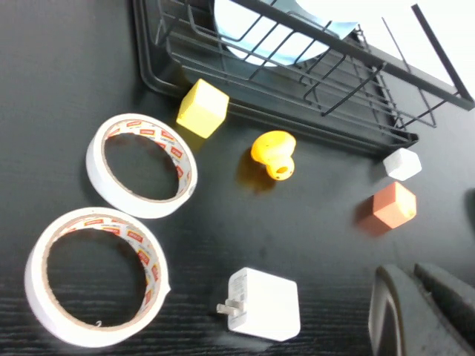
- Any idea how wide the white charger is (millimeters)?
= 62
